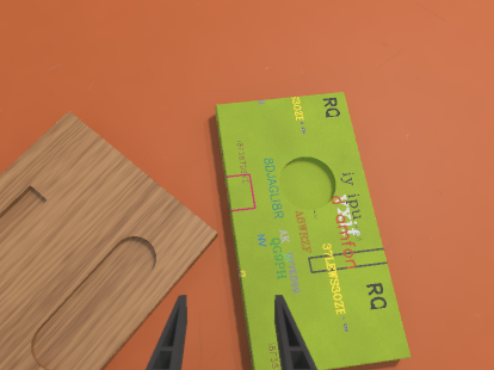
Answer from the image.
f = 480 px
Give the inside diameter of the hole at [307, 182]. 3.0 cm
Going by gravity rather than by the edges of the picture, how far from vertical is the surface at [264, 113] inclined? 90 deg
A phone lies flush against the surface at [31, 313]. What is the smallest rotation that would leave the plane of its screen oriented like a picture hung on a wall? 90 deg
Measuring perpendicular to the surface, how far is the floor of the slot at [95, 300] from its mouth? 0.5 cm
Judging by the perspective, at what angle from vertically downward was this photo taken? 20 deg
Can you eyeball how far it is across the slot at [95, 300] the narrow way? 2.3 cm
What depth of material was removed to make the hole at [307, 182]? 0.4 cm
